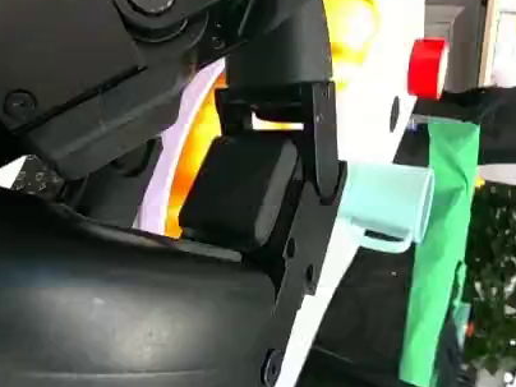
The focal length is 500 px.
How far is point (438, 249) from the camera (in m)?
0.997
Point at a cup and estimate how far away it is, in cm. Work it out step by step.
Location: (390, 201)
Edge pixels: (379, 250), (390, 164)
Span in pixels = √((390 − 379)² + (250 − 164)²) = 87 px
Actual span ≈ 9.0 cm
Depth = focal length × actual span / span in pixels = 500 × 9.0 / 87 = 51.7 cm
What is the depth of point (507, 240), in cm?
412.8
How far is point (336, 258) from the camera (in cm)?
59.8
